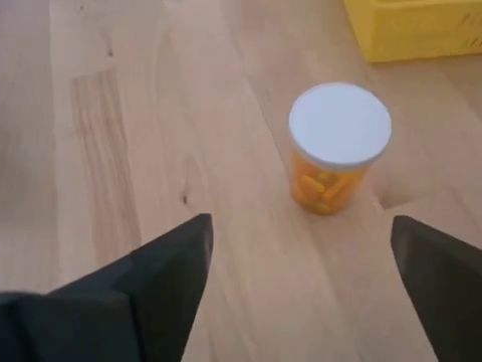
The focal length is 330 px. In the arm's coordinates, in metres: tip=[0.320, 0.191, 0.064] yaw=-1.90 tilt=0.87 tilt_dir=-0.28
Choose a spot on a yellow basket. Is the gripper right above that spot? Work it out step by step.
Yellow basket: at (406, 29)
Where the gripper would land: (299, 284)
Gap right in the image ~ 0.076 m
Gap up in the image ~ 0.156 m
Image right, in the arm's axes = (cos(yaw), sin(yaw)) = (cos(-1.90), sin(-1.90)) = (-0.323, -0.946)
Image up, in the arm's axes = (-sin(yaw), cos(yaw)) = (0.946, -0.323)
Move = gap right * image right + gap up * image up = 0.076 * (-0.323, -0.946) + 0.156 * (0.946, -0.323) = (0.123, -0.122) m
New position = tip + move = (0.320, 0.191) + (0.123, -0.122) = (0.443, 0.069) m
Length of the move = sqrt(0.123**2 + (-0.122)**2) = 0.173 m
Lined up (within 0.02 m)? 0.173 >= 0.02, so no
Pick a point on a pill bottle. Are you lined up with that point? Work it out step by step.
Pill bottle: at (338, 116)
Where the gripper would land: (299, 284)
Gap right in the image ~ 0.019 m
Gap up in the image ~ 0.061 m
Image right, in the arm's axes = (cos(yaw), sin(yaw)) = (cos(-1.90), sin(-1.90)) = (-0.323, -0.946)
Image up, in the arm's axes = (-sin(yaw), cos(yaw)) = (0.946, -0.323)
Move = gap right * image right + gap up * image up = 0.019 * (-0.323, -0.946) + 0.061 * (0.946, -0.323) = (0.052, -0.038) m
New position = tip + move = (0.320, 0.191) + (0.052, -0.038) = (0.372, 0.153) m
Length of the move = sqrt(0.052**2 + (-0.038)**2) = 0.064 m
Lined up (within 0.02 m)? 0.064 >= 0.02, so no
